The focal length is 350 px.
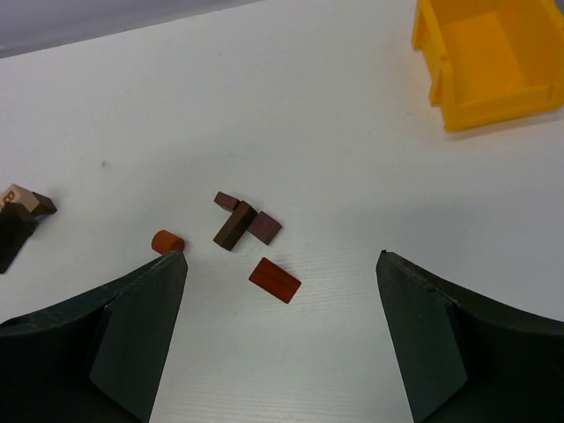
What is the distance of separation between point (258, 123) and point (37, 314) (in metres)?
0.42

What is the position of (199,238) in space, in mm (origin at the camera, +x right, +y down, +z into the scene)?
(-101, 36, 442)

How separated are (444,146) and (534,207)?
0.367 feet

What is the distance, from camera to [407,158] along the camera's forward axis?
1.342 feet

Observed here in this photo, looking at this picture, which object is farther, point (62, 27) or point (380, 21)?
point (62, 27)

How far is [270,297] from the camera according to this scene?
39.8 cm

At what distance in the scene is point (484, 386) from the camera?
6.9 centimetres

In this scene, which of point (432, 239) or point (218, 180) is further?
point (218, 180)

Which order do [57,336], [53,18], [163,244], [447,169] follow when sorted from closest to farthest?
1. [57,336]
2. [447,169]
3. [163,244]
4. [53,18]

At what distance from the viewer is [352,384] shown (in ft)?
1.15

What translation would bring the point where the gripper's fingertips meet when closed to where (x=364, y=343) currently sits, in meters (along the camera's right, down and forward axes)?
(0.089, 0.118, 0.211)

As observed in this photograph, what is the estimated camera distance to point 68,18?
2.051ft

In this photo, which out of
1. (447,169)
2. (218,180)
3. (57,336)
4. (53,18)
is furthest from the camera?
(53,18)

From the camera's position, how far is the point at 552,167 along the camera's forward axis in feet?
1.21

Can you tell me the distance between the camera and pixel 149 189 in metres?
0.48

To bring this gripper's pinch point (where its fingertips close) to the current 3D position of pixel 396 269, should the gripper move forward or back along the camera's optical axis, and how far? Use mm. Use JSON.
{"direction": "back", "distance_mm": 26}

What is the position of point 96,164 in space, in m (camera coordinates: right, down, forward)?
(-0.275, -0.069, 0.521)

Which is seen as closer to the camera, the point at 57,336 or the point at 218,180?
the point at 57,336

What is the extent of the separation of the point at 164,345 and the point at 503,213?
372mm

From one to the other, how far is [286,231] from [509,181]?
0.25 metres

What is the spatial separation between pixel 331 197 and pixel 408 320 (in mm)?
311

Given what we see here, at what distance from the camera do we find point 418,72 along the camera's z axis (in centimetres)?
44.0

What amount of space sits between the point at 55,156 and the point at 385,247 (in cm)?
51.6

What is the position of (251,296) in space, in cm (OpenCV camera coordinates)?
(-3.2, 10.0, 40.3)

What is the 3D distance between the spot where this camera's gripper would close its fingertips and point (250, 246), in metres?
0.28

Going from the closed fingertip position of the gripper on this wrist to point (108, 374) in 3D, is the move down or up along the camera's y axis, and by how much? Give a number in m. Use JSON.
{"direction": "down", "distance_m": 0.020}

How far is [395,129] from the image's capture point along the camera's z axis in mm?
424
